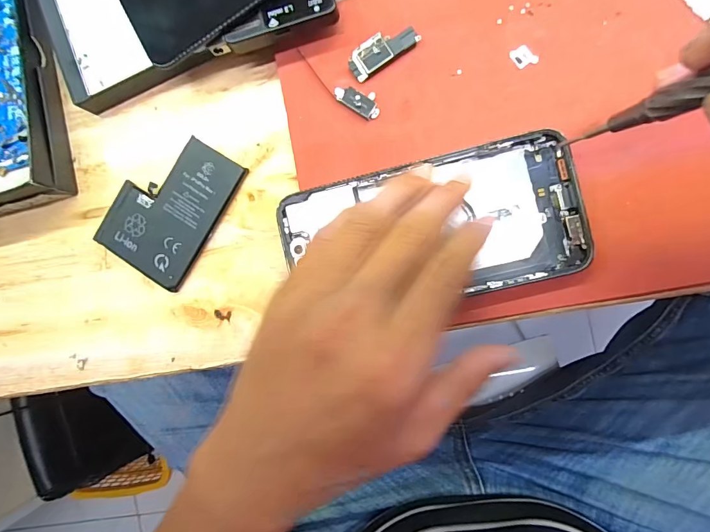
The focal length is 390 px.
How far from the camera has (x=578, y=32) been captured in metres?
0.204

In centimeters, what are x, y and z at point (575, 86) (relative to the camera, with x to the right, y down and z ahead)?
(11.7, -9.5, 20.4)

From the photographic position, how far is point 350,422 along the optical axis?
137mm

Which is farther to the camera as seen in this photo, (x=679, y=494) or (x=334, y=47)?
(x=679, y=494)

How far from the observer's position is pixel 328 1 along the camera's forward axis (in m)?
0.208

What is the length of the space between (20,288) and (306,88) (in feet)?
0.761

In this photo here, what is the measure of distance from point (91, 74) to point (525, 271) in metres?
0.292

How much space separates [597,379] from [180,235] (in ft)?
1.296

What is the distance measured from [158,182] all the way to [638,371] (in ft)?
1.431

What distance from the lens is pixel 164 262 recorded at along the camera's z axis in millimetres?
248

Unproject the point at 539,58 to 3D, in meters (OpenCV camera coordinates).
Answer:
(0.100, -0.113, 0.209)

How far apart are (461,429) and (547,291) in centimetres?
25.9

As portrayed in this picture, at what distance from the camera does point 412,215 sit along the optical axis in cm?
16.1

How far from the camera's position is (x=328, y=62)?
0.226m

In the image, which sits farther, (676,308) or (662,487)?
(676,308)

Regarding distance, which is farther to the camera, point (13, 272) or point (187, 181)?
point (13, 272)

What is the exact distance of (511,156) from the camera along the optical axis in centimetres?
21.1

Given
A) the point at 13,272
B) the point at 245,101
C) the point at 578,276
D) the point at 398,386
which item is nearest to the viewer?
the point at 398,386

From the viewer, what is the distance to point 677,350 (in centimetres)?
34.9

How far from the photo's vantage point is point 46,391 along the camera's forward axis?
27.0 cm

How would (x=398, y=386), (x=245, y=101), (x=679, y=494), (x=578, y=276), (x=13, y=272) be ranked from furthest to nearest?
(x=679, y=494) > (x=13, y=272) > (x=245, y=101) > (x=578, y=276) > (x=398, y=386)

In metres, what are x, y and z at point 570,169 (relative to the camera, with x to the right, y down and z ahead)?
(0.113, -0.051, 0.202)

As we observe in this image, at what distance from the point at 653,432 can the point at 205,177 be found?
41.8 centimetres
